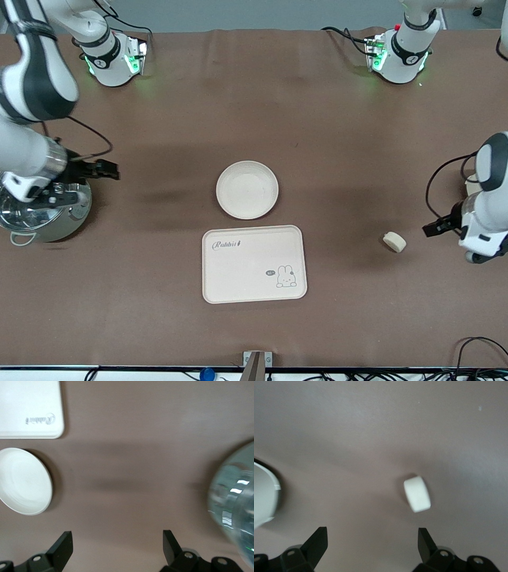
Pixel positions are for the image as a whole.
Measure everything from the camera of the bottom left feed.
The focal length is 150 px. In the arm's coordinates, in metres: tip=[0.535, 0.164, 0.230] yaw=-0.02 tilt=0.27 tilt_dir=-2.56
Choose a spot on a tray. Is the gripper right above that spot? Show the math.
Tray: at (30, 409)
Going straight down, the gripper lands at: (142, 477)
Error right in the image ≈ -0.287 m
Error up in the image ≈ 0.168 m
Image right, in the arm's axes = (cos(yaw), sin(yaw)) = (cos(-0.02), sin(-0.02)) = (1.000, -0.020)
Image up, in the arm's axes = (-sin(yaw), cos(yaw)) = (0.020, 1.000)
Move = error right × image right + error up × image up = -0.287 × (1.000, -0.020) + 0.168 × (0.020, 1.000) = (-0.284, 0.174) m
Goal = tip + move = (0.535, 0.164) + (-0.284, 0.174) = (0.251, 0.338) m
Length of the move = √((-0.284)² + 0.174²) = 0.333 m
Lined up (within 0.02 m)? 0.333 ≥ 0.02, so no
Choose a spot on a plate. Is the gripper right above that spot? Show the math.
Plate: at (25, 481)
Going straight down, the gripper lands at: (142, 477)
Error right in the image ≈ -0.351 m
Error up in the image ≈ -0.028 m
Image right, in the arm's axes = (cos(yaw), sin(yaw)) = (cos(-0.02), sin(-0.02)) = (1.000, -0.020)
Image up, in the arm's axes = (-sin(yaw), cos(yaw)) = (0.020, 1.000)
Move = error right × image right + error up × image up = -0.351 × (1.000, -0.020) + (-0.028) × (0.020, 1.000) = (-0.352, -0.021) m
Goal = tip + move = (0.535, 0.164) + (-0.352, -0.021) = (0.183, 0.143) m
Length of the move = √((-0.352)² + (-0.021)²) = 0.353 m
Lined up (within 0.02 m)? 0.353 ≥ 0.02, so no
